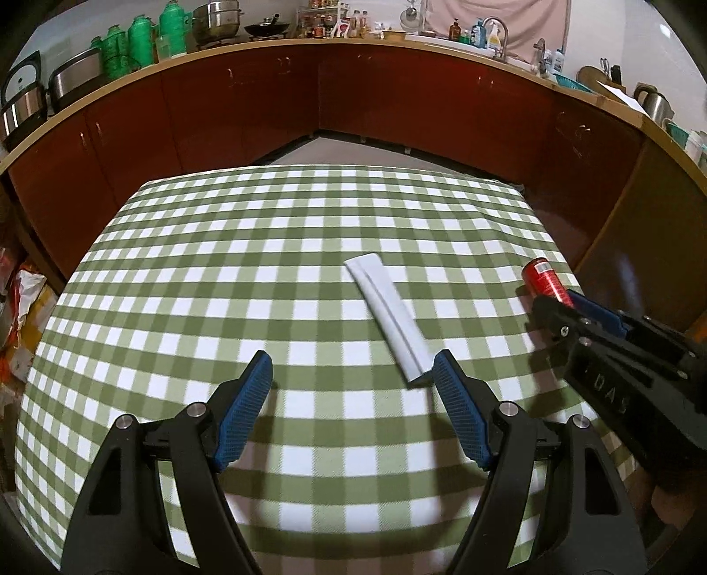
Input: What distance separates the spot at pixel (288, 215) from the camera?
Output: 219 millimetres.
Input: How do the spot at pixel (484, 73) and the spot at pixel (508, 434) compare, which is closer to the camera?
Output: The spot at pixel (508, 434).
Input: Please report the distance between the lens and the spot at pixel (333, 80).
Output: 1394 millimetres.
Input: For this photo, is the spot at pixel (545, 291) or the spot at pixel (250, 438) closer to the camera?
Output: The spot at pixel (250, 438).
